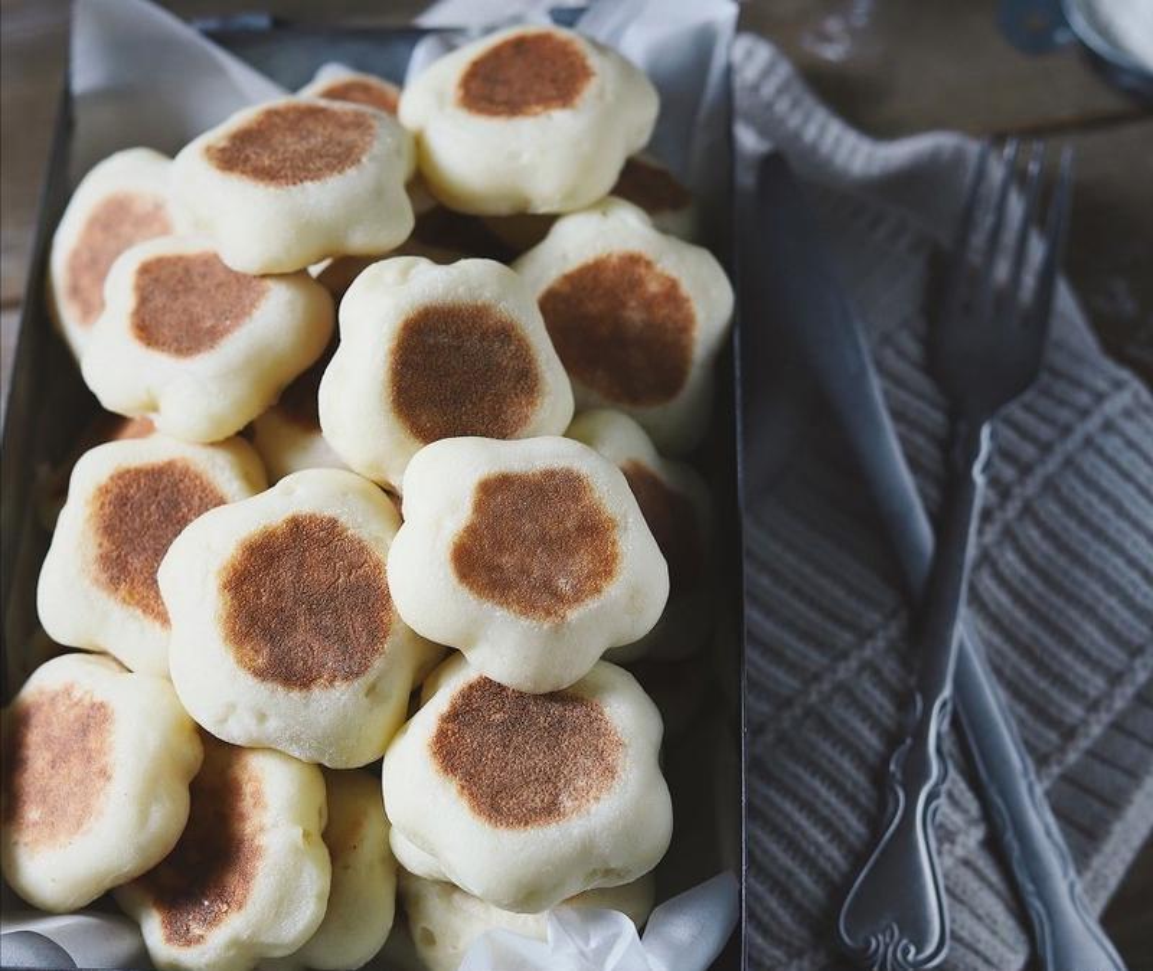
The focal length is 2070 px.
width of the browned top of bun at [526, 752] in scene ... 3.6 centimeters
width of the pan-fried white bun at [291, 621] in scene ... 5.3 centimeters
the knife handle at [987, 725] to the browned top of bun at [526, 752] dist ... 13.4 centimeters
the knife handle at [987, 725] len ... 13.6 centimeters
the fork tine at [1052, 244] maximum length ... 4.6 centimeters
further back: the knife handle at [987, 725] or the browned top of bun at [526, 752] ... the knife handle
